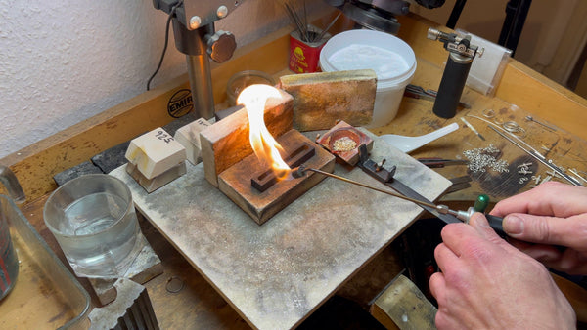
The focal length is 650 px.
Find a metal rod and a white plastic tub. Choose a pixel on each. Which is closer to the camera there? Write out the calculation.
Metal rod: at (371, 187), depth ≈ 74.0 cm
White plastic tub: at (376, 60), depth ≈ 99.7 cm
Compare the depths: 74.0 < 99.7
Closer: metal rod
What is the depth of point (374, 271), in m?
1.041
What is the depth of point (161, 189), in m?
0.782
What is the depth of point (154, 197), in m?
0.773
